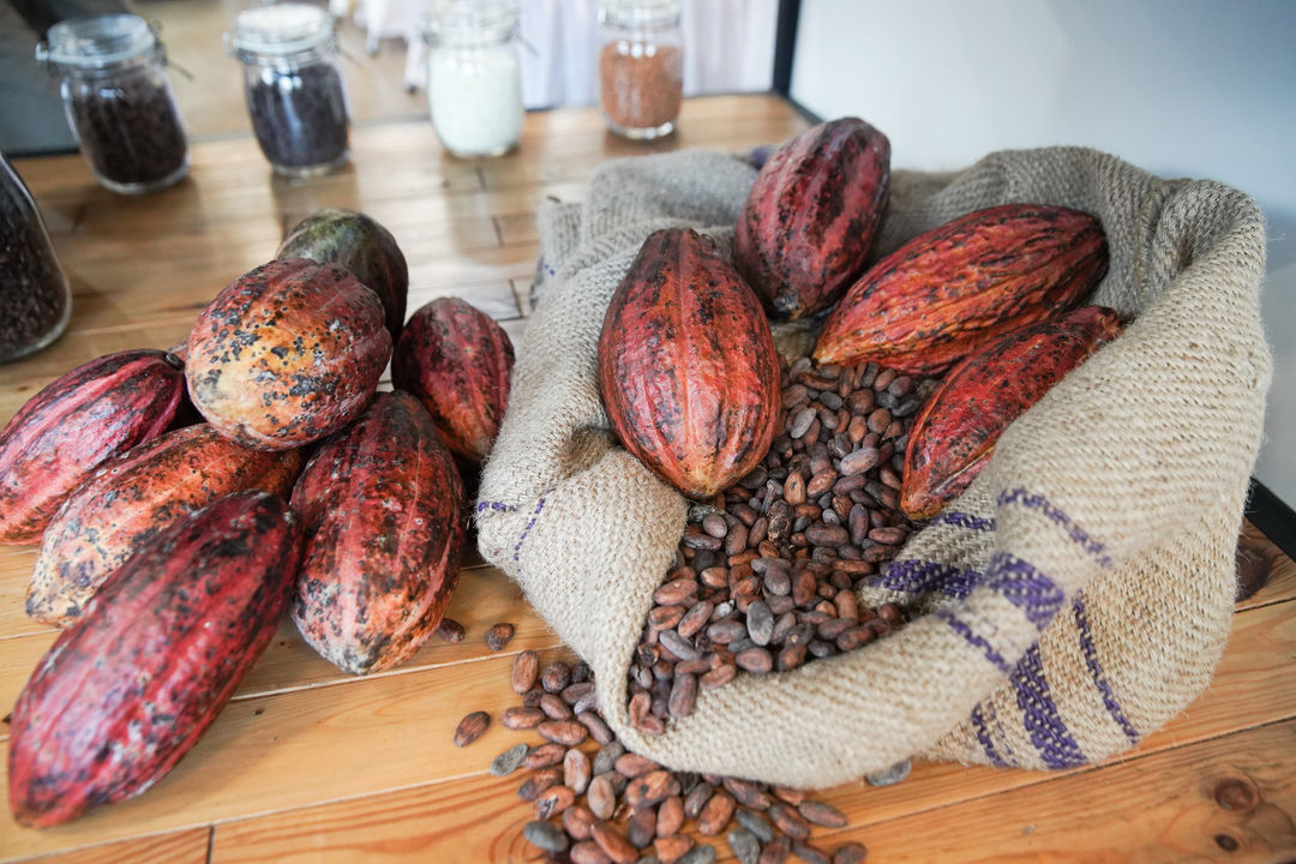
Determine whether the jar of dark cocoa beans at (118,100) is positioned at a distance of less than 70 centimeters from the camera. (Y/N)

N

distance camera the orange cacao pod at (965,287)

The camera is 70.5 centimeters from the orange cacao pod at (965,287).

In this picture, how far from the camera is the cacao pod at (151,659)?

Depth: 54.1 centimeters.

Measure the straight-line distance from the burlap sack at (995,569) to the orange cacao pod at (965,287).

Around 20.6 centimeters, point to point.

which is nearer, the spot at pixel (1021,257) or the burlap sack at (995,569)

I'd say the burlap sack at (995,569).

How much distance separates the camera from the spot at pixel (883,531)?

Maybe 65.3 centimeters.

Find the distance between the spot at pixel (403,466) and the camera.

It's about 64.1 centimeters away.

